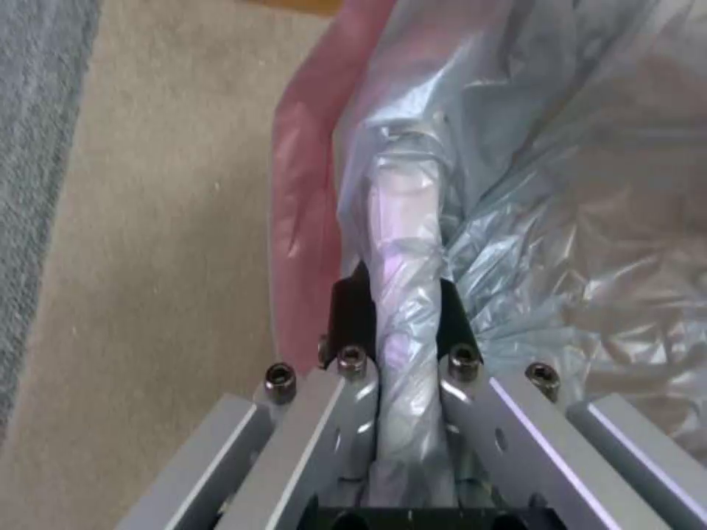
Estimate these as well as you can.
Q: quick check: pixel 17,403 or pixel 209,99 closer to cam?
A. pixel 17,403
B. pixel 209,99
A: A. pixel 17,403
Q: Camera distance of pixel 216,390?
A. 0.679 m
B. 1.476 m
C. 0.313 m
A: C. 0.313 m
Q: Pixel 167,208 — depth?
A. 0.543 m
B. 0.137 m
C. 0.343 m
D. 0.217 m
A: C. 0.343 m
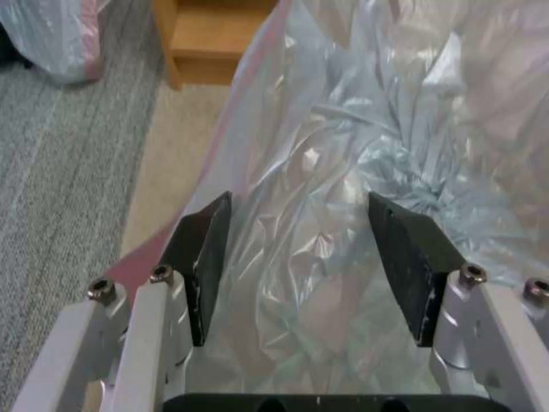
Q: Camera distance of pixel 31,193?
A. 0.728 m
B. 0.433 m
A: B. 0.433 m
Q: Pixel 122,191 — depth?
A. 0.786 m
B. 2.414 m
C. 1.377 m
D. 0.448 m
A: D. 0.448 m
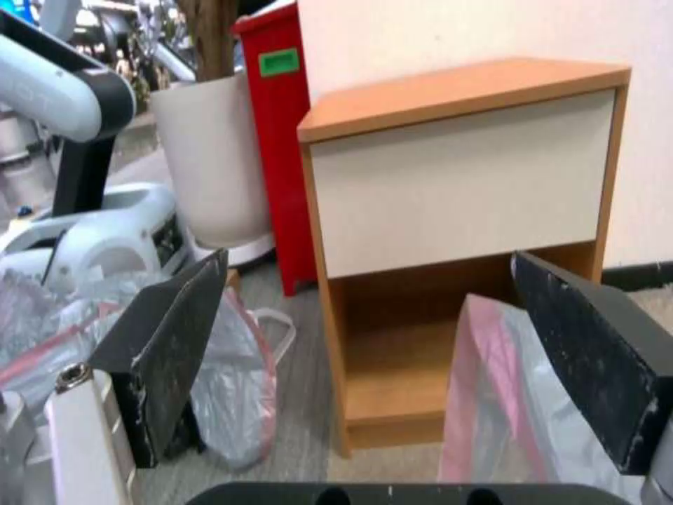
Q: Camera distance of pixel 75,90?
A. 2.236 m
B. 1.491 m
C. 0.994 m
A: C. 0.994 m
Q: Pixel 618,363 — depth?
A. 0.010 m
B. 0.019 m
C. 0.077 m
D. 0.039 m
A: C. 0.077 m
